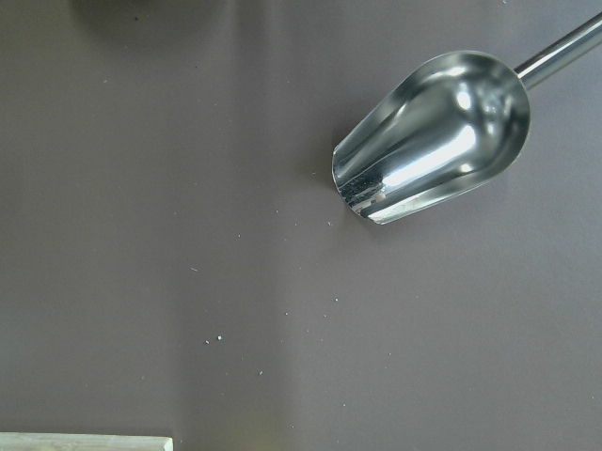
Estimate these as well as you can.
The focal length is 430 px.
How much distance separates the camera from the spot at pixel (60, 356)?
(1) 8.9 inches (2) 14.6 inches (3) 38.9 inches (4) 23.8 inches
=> (2) 14.6 inches
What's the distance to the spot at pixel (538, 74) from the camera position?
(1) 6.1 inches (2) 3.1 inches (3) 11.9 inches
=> (3) 11.9 inches
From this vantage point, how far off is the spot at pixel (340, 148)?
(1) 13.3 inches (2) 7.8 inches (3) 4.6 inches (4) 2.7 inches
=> (1) 13.3 inches
